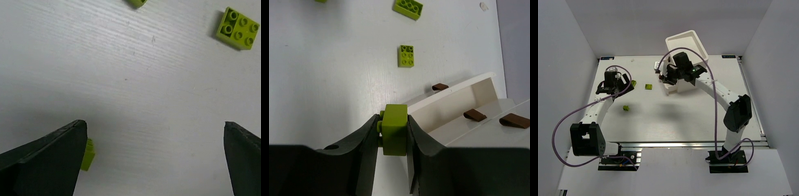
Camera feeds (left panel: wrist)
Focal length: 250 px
Hey, how wide's the square brick at x=238, y=28? Roughly is fine. Tell me briefly.
Answer: Looks like 4 centimeters.
